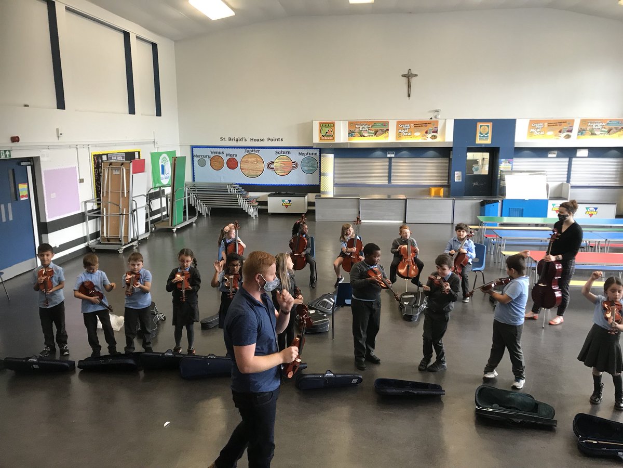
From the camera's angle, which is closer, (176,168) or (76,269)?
(76,269)

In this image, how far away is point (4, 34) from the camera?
8.23 metres

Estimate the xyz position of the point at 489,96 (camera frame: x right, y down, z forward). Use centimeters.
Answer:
(546, -419, 1382)

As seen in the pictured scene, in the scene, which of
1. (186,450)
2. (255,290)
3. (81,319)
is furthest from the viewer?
(81,319)

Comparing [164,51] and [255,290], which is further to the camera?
[164,51]

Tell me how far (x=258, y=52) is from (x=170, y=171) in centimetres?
483

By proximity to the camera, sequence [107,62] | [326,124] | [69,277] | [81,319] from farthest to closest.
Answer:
[326,124] → [107,62] → [69,277] → [81,319]

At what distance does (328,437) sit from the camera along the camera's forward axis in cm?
387

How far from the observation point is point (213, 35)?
581 inches

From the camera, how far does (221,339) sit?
5.88 meters

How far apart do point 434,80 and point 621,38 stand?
528 cm

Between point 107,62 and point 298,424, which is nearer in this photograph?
point 298,424

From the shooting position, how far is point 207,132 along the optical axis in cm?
1549

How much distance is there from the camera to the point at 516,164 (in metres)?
14.0

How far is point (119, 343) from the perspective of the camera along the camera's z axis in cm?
576

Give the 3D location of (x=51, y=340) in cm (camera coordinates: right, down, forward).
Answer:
(-310, 127, 538)

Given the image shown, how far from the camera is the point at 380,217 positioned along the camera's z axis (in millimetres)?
13961

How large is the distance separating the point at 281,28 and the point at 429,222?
25.2 feet

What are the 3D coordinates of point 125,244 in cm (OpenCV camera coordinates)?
(-435, 24, 1057)

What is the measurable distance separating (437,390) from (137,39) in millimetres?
12769

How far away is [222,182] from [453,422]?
42.5 feet

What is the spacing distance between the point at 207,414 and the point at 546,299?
4.34m

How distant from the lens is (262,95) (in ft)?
48.7
